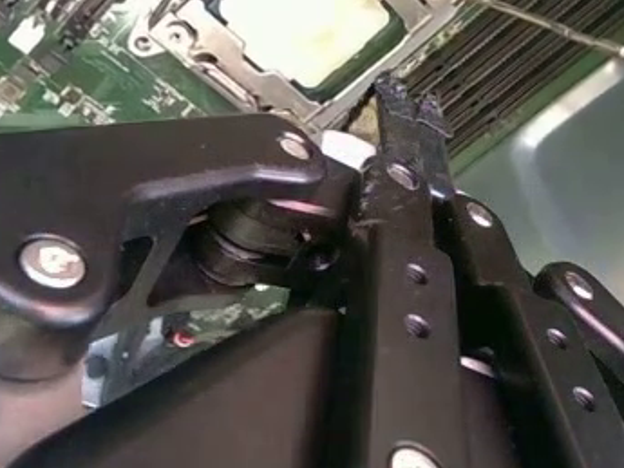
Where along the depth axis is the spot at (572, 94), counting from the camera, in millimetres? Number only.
252
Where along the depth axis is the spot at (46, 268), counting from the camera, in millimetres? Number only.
70
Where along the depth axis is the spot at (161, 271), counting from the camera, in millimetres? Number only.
104
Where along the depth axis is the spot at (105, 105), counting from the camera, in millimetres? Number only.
249
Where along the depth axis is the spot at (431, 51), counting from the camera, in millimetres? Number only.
240
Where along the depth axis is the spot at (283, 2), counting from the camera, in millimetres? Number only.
219
